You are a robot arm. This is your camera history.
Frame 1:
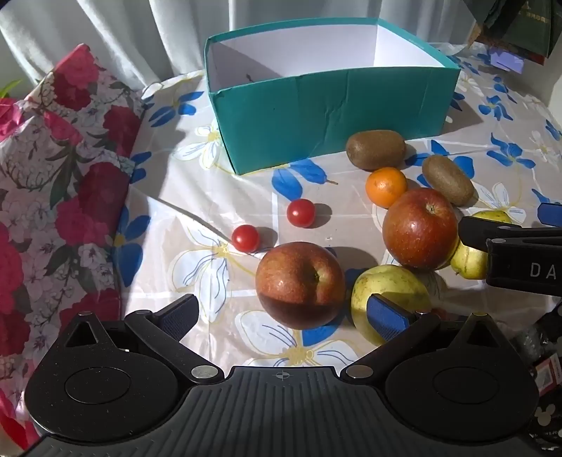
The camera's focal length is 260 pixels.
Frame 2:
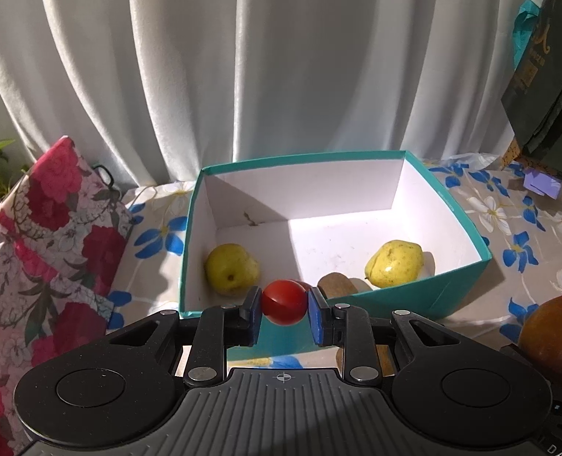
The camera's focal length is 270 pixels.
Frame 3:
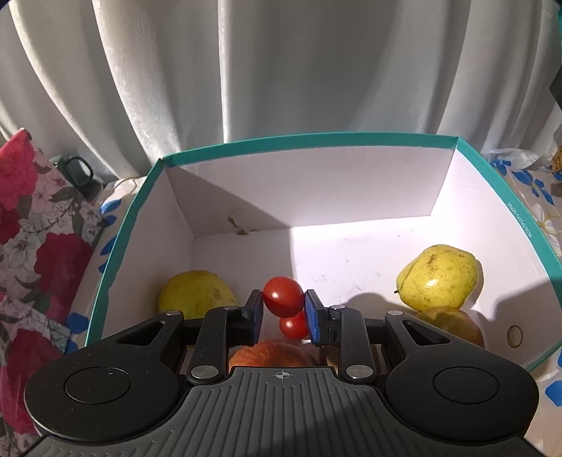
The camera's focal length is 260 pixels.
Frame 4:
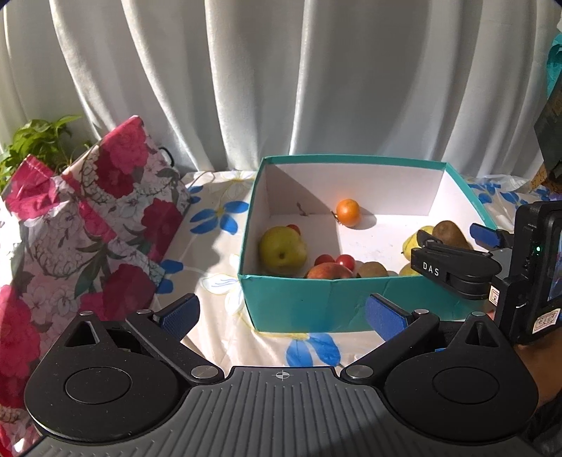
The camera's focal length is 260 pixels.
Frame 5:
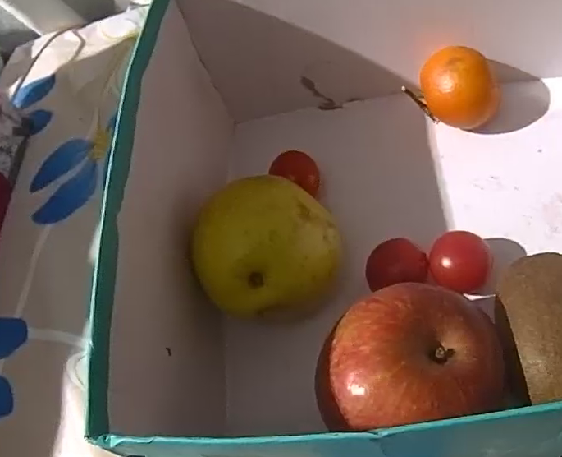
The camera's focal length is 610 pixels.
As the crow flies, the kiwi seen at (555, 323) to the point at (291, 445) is 12 cm.
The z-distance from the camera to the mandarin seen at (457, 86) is 28 cm.
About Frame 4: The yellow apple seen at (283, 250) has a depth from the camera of 31 cm.
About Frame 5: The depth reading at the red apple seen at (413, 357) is 19 cm.
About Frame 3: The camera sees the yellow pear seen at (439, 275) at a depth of 17 cm.
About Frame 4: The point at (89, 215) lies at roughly 26 cm from the camera.
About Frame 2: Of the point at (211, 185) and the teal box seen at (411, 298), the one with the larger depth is the point at (211, 185).
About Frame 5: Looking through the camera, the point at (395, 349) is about 20 cm away.
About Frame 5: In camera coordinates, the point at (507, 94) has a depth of 31 cm.
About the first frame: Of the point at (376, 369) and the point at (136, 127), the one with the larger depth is the point at (136, 127).
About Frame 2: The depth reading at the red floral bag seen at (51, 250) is 26 cm.
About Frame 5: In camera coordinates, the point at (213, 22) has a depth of 28 cm.
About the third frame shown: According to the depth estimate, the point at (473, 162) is 19 cm from the camera.
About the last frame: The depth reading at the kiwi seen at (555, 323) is 20 cm.
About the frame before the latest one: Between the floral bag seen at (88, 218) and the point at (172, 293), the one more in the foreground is the floral bag seen at (88, 218).
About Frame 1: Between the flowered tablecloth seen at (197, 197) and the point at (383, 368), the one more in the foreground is the point at (383, 368).
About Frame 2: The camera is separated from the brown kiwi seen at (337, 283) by 28 cm.
